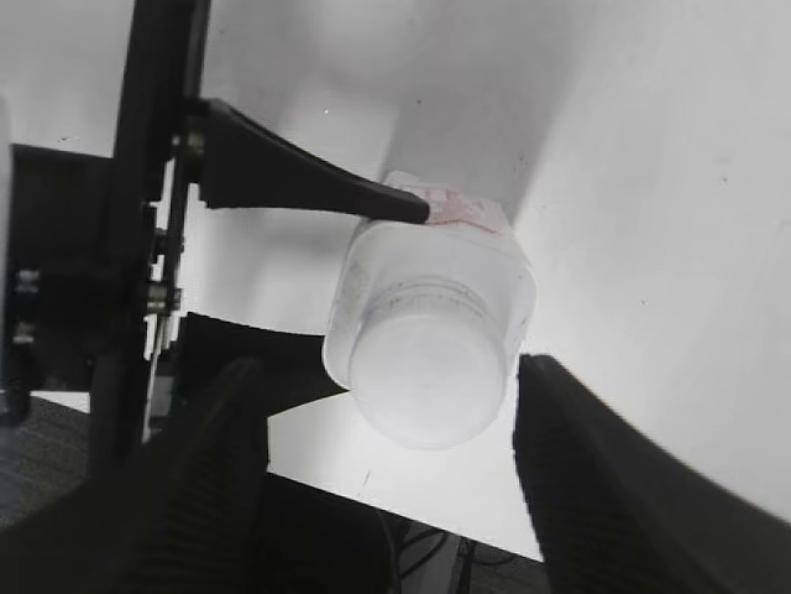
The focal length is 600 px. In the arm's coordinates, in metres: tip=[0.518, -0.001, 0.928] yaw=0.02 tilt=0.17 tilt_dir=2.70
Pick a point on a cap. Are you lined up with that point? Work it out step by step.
Cap: at (428, 384)
Where the gripper would land: (406, 344)
Error right in the image: about 0.005 m
Error up in the image: about -0.010 m
Image right, in the arm's axes = (cos(yaw), sin(yaw)) = (cos(0.02), sin(0.02)) = (1.000, 0.020)
Image up, in the arm's axes = (-sin(yaw), cos(yaw)) = (-0.020, 1.000)
Move = error right * image right + error up * image up = 0.005 * (1.000, 0.020) + (-0.010) * (-0.020, 1.000) = (0.005, -0.010) m
New position = tip + move = (0.518, -0.001) + (0.005, -0.010) = (0.523, -0.011) m
Distance to move = sqrt(0.005^2 + (-0.010)^2) = 0.011 m
Lined up (within 0.02 m)? 0.011 < 0.02, so yes
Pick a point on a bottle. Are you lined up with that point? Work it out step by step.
Bottle: at (433, 279)
Where the gripper would land: (406, 344)
Error right in the image: about 0.004 m
Error up in the image: about 0.009 m
Image right, in the arm's axes = (cos(yaw), sin(yaw)) = (cos(0.02), sin(0.02)) = (1.000, 0.020)
Image up, in the arm's axes = (-sin(yaw), cos(yaw)) = (-0.020, 1.000)
Move = error right * image right + error up * image up = 0.004 * (1.000, 0.020) + 0.009 * (-0.020, 1.000) = (0.004, 0.009) m
New position = tip + move = (0.518, -0.001) + (0.004, 0.009) = (0.522, 0.008) m
Distance to move = sqrt(0.004^2 + 0.009^2) = 0.010 m
Lined up (within 0.02 m)? 0.010 < 0.02, so yes
